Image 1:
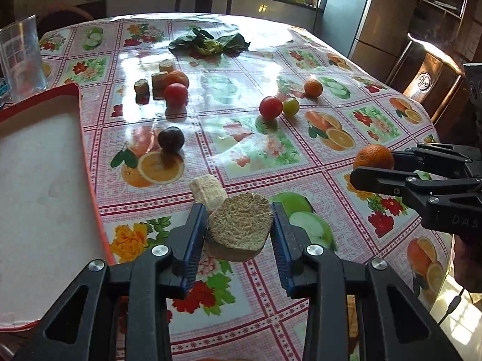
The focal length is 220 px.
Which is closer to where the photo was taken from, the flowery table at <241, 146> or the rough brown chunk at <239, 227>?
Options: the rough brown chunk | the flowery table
the rough brown chunk
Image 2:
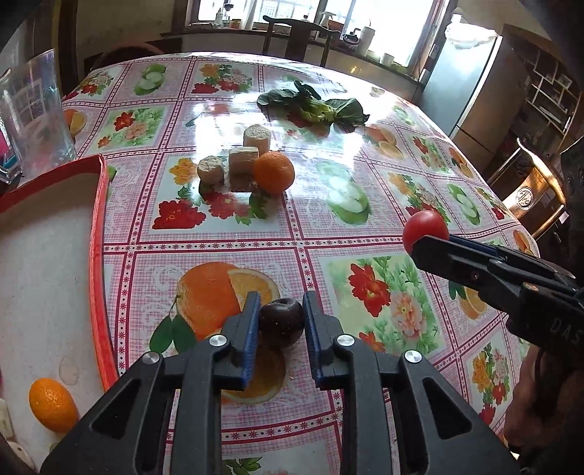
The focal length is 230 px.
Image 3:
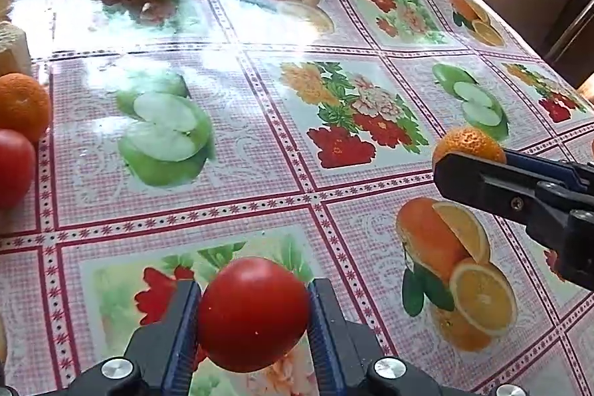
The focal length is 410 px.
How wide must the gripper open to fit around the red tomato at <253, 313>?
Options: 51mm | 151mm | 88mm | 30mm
30mm
